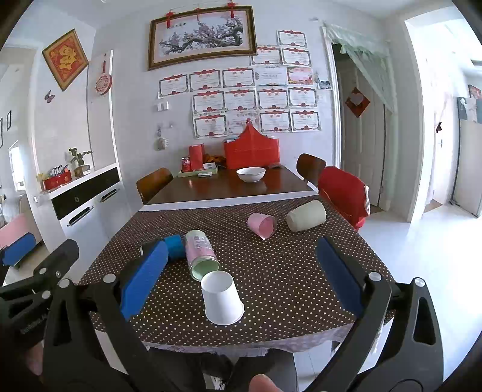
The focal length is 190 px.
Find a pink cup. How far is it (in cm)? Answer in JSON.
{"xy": [263, 225], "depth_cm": 52.0}
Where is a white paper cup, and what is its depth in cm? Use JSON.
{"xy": [222, 299], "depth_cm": 25.1}
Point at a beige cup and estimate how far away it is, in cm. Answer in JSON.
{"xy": [306, 216], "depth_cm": 51.0}
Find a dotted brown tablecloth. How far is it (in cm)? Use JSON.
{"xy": [277, 280], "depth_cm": 36.3}
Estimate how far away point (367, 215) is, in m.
0.594
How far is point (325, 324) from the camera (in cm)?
23.5
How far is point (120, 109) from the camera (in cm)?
138.7
